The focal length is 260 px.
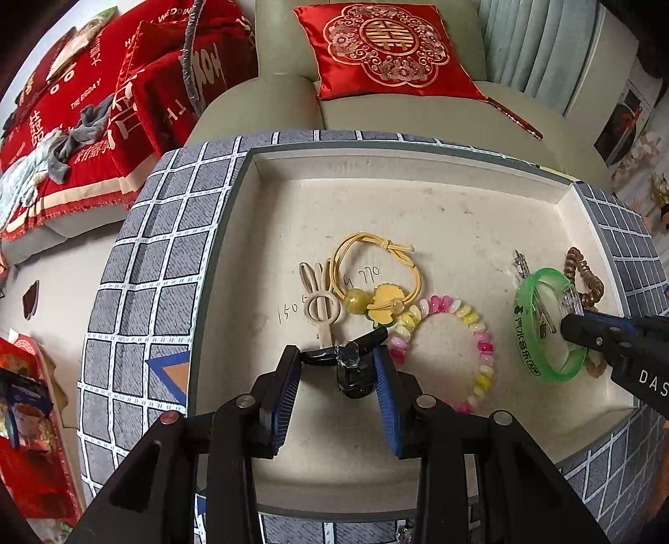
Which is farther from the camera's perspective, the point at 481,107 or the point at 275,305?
the point at 481,107

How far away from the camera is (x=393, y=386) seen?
0.084 m

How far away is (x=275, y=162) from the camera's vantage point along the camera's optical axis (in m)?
0.170

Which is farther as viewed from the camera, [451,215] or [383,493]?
[451,215]

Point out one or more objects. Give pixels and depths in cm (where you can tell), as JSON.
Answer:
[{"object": "black clip", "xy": [349, 364], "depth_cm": 11.1}, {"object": "pink-and-yellow bead bracelet", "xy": [452, 347]}, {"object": "yellow hair tie", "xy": [376, 272]}, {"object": "beige bunny clip", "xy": [320, 306], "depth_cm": 13.7}]

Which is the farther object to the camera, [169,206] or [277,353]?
[169,206]

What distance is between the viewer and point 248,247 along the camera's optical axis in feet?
0.506

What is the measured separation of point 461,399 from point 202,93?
896 millimetres

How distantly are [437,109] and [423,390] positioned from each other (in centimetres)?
53.0

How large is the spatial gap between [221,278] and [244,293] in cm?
2.0

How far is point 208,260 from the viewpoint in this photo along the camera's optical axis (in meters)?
0.120

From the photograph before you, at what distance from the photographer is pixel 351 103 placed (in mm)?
438

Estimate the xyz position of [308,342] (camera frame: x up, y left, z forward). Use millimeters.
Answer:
(-30, 15, 133)

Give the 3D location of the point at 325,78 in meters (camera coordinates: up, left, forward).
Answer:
(0.470, 0.028, 0.443)

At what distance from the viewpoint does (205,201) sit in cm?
18.6

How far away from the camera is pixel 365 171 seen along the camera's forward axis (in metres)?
0.178

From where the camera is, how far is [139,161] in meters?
0.457

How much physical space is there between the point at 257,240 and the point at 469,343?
0.470ft
